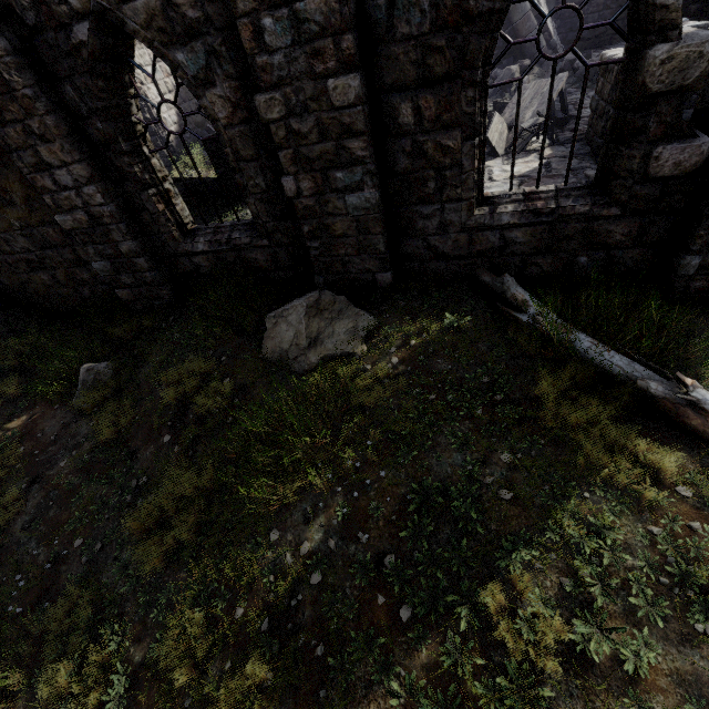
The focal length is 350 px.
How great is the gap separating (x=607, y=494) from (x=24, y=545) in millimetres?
7302

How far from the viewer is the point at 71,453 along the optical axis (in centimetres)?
589

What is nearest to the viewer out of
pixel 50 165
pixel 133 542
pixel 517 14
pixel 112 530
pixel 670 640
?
pixel 670 640

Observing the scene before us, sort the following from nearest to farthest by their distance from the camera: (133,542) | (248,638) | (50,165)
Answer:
(248,638) → (133,542) → (50,165)

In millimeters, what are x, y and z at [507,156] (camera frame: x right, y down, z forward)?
(4105, -5291, 9484)

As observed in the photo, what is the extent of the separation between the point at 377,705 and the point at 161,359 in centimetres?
573

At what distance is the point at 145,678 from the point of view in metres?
3.45

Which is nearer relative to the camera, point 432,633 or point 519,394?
point 432,633

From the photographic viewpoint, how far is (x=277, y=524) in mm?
3865

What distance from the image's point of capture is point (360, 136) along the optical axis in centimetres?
451

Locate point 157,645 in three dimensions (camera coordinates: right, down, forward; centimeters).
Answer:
(-192, 284, 346)

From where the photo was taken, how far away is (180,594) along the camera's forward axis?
345 cm

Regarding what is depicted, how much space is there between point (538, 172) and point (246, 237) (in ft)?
15.7

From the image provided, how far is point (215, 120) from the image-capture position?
506 cm

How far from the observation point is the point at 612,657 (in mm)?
2564

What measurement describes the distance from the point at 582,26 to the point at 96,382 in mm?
8934

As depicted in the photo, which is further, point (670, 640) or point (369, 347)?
point (369, 347)

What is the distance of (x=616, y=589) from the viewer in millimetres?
2816

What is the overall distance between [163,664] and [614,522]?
4.43 m

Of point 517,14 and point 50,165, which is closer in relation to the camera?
point 50,165

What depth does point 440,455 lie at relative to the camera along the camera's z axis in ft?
12.8

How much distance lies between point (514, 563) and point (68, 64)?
8.09 metres

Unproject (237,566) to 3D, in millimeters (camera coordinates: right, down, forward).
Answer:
(-1183, 2147, 3588)
